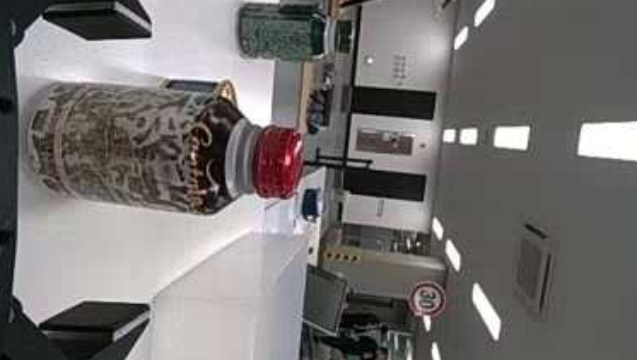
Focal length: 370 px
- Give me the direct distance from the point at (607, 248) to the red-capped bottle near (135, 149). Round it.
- 3.4 meters.
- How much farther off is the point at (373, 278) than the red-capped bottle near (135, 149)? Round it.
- 8.2 meters.
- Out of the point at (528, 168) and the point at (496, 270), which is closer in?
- The point at (528, 168).
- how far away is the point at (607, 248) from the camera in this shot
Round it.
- 2.7 meters.
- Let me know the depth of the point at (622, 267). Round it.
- 2.5 meters.
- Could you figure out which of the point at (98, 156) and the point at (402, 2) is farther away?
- The point at (402, 2).
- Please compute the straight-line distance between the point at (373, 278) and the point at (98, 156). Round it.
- 8.6 meters.
